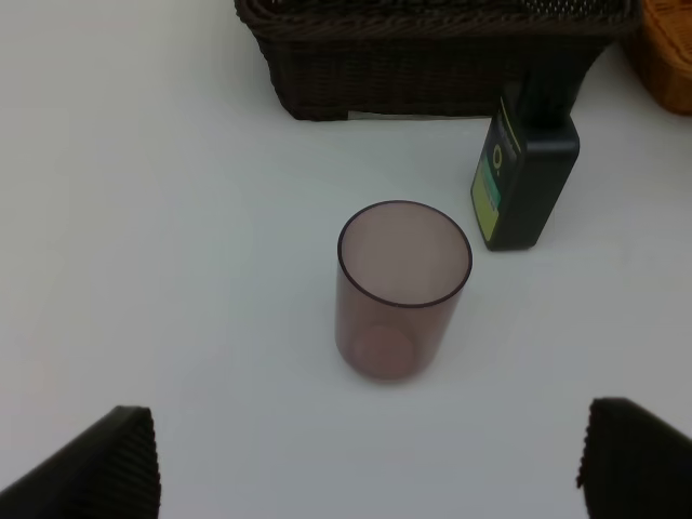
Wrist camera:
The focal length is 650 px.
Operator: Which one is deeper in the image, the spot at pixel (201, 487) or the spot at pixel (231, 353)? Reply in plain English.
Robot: Between the spot at pixel (231, 353) and the spot at pixel (201, 487), the more distant from the lens is the spot at pixel (231, 353).
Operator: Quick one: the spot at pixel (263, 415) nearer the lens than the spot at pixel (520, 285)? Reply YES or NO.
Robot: YES
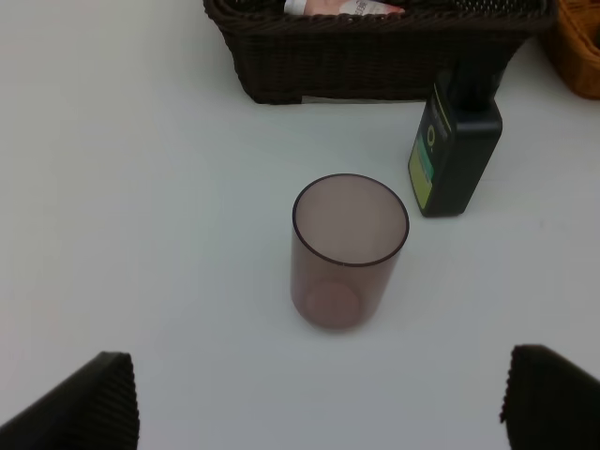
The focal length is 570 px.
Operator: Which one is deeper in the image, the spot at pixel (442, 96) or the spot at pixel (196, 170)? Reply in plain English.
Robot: Between the spot at pixel (196, 170) and the spot at pixel (442, 96), the more distant from the lens is the spot at pixel (196, 170).
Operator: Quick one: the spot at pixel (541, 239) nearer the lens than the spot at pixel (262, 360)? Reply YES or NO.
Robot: NO
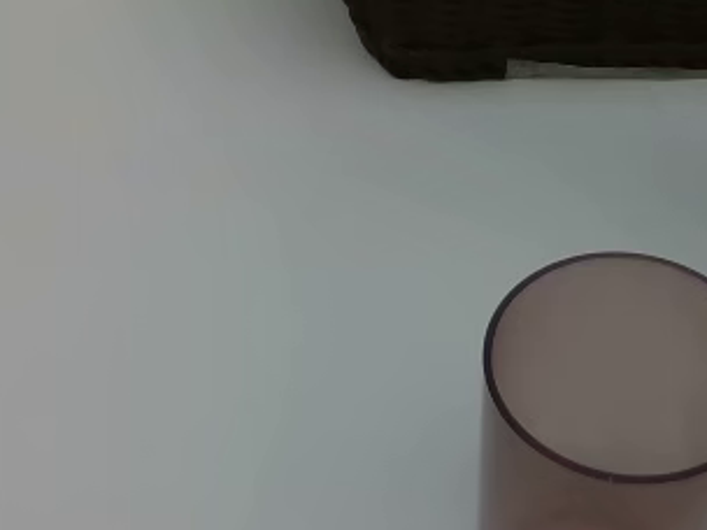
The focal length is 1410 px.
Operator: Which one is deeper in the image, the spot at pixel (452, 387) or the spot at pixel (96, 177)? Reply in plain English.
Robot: Between the spot at pixel (96, 177) and the spot at pixel (452, 387), the more distant from the lens is the spot at pixel (96, 177).
